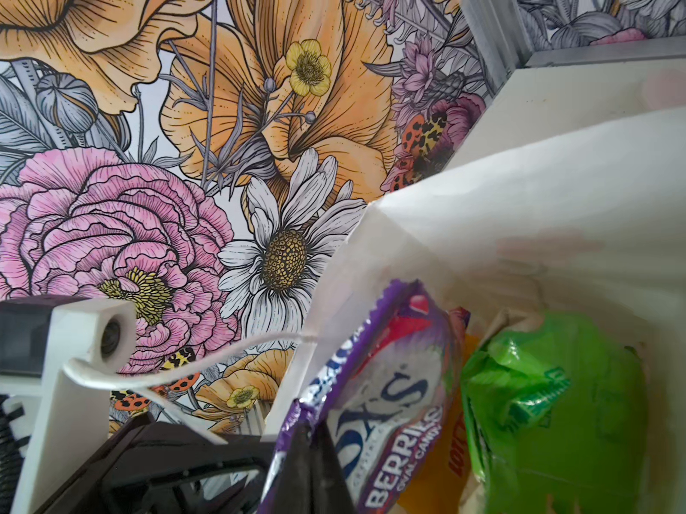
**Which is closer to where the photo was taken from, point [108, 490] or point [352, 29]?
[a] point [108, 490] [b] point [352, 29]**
[a] point [108, 490]

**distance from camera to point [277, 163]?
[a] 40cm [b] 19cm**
[a] 40cm

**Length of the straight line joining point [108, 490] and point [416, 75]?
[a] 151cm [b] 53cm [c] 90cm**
[b] 53cm

